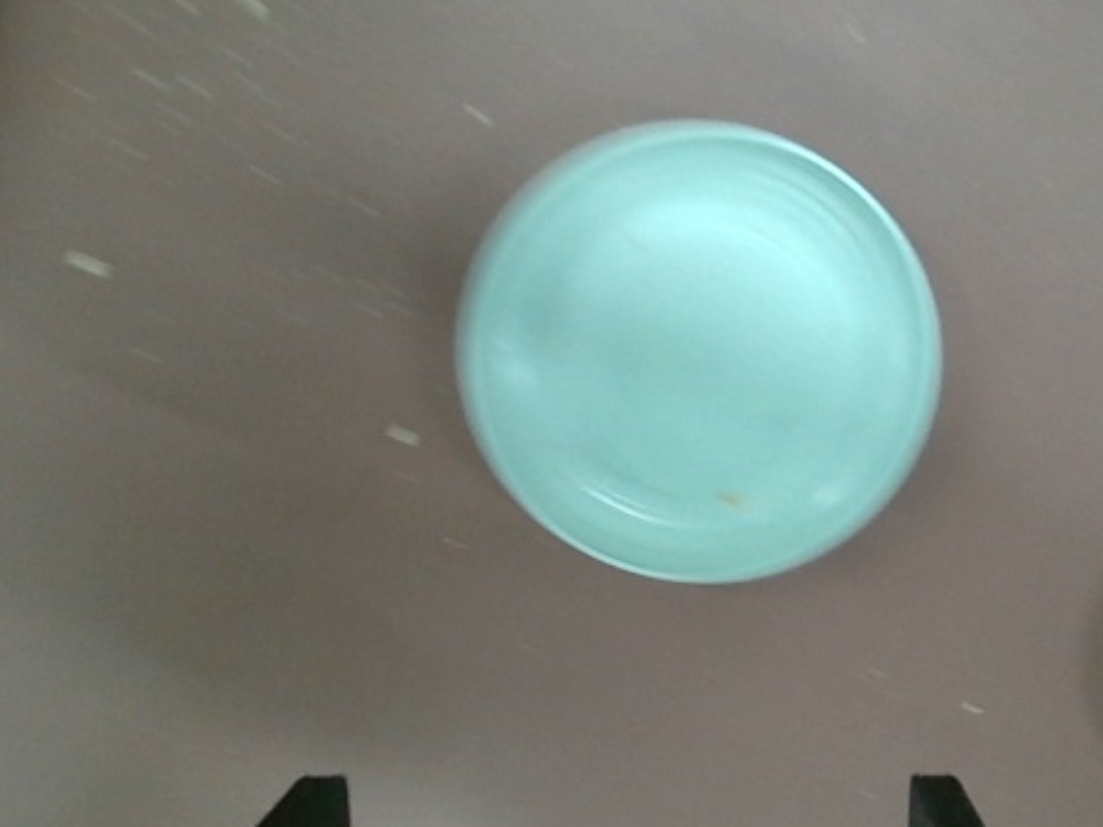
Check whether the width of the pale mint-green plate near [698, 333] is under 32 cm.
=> Yes
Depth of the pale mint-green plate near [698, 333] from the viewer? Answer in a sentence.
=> In this image, the depth of the pale mint-green plate near [698, 333] is roughly 41.7 cm.
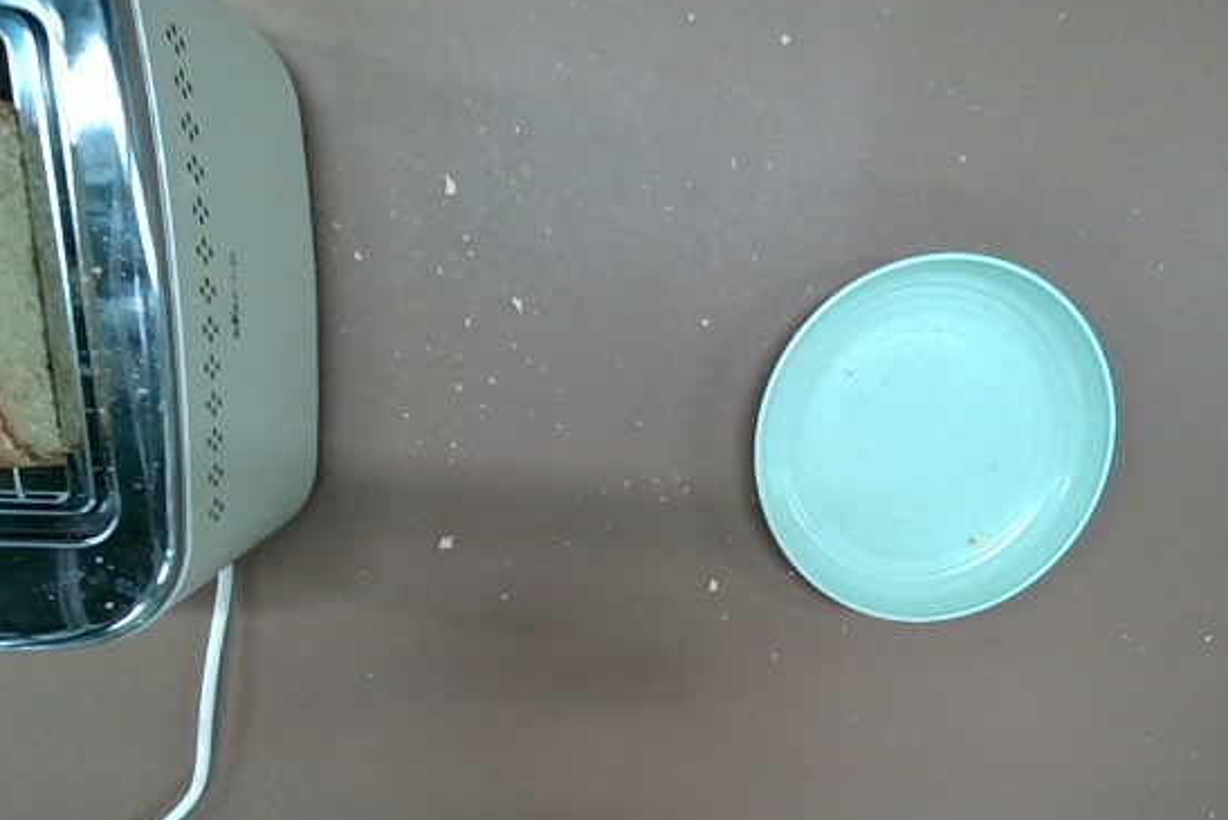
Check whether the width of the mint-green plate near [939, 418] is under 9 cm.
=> No
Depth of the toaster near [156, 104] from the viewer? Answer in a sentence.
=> In this image, the depth of the toaster near [156, 104] is roughly 26.4 cm.
